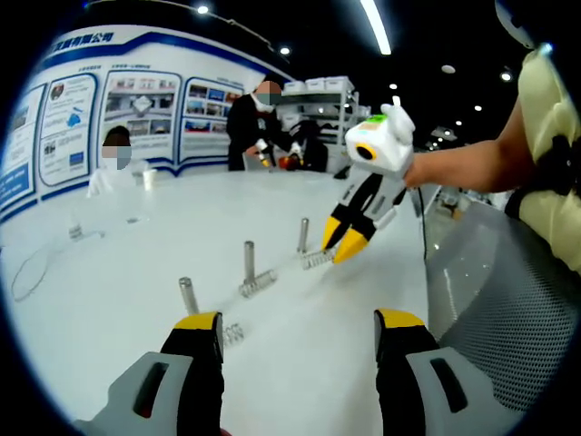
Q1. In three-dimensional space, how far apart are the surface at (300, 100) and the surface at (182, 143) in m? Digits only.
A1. 1.86

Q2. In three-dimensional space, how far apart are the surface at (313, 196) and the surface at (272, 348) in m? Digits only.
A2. 0.64

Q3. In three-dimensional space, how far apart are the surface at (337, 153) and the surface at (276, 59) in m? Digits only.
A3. 2.19

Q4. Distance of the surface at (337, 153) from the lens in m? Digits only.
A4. 2.31

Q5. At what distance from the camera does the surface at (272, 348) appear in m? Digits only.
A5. 0.15

